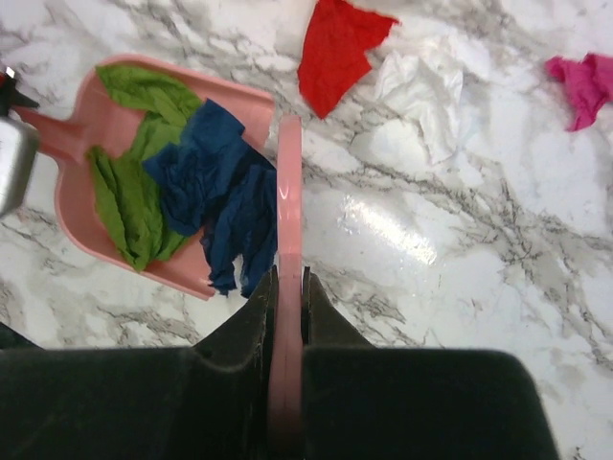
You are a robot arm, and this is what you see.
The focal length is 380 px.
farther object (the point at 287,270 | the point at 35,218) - the point at 35,218
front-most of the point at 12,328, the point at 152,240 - the point at 152,240
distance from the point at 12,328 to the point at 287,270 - 13.4 in
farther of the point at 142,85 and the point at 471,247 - the point at 471,247
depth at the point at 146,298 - 13.3 in
